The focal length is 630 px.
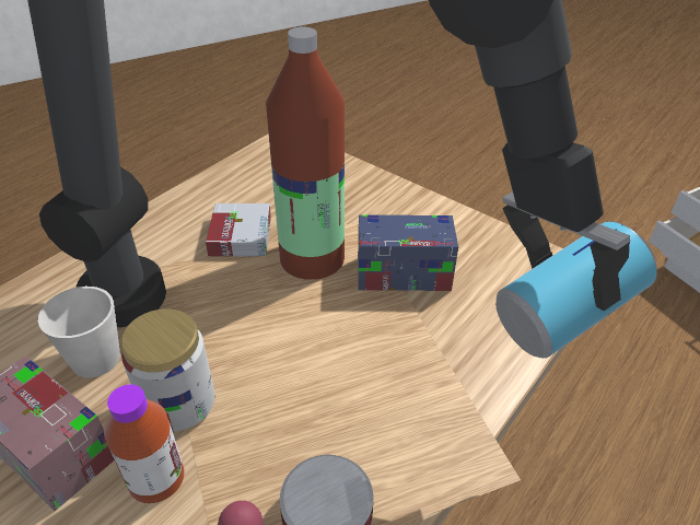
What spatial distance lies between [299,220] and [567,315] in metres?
0.37

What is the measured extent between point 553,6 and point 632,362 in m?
1.51

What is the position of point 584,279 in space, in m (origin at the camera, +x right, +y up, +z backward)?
(0.185, -0.013, -0.495)

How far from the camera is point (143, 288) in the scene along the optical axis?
2.508 feet

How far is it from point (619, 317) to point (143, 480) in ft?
5.16

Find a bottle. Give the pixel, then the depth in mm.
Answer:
(142, 445), 541 mm

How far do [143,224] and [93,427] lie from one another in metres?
0.39

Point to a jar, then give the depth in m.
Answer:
(170, 365), 0.589 m

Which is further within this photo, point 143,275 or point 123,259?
point 143,275

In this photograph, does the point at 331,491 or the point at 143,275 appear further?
the point at 143,275

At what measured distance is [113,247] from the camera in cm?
70.9

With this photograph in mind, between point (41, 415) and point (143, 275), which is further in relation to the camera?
point (143, 275)

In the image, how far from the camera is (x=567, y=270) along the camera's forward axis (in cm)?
50.0

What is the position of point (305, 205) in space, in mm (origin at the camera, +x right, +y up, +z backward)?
(-52, 68, -747)

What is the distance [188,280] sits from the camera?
0.83 metres

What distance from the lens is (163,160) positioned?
7.899 feet

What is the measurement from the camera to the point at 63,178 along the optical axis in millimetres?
645

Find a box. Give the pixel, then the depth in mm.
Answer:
[238, 230], 863 mm

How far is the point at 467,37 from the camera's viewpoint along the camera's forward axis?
392 millimetres

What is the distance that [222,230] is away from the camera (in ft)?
2.83
